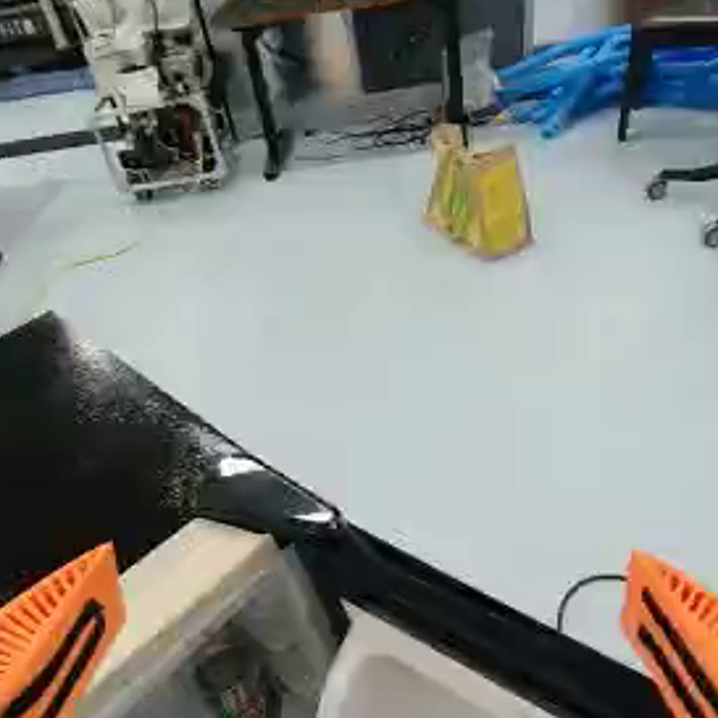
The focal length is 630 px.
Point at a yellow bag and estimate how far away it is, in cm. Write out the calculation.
Pixel: (479, 203)
Opposite edges: (475, 250), (485, 151)
Size in the image = √((485 − 475)² + (250 − 151)²) = 100 px
Physical size ≈ 30.9 cm
Depth = focal length × physical size ÷ size in the image = 630 × 30.9 ÷ 100 = 194.7 cm
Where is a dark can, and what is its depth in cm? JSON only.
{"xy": [232, 671], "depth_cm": 61.6}
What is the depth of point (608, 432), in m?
1.496
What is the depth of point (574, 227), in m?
2.219
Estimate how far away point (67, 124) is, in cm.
395.6
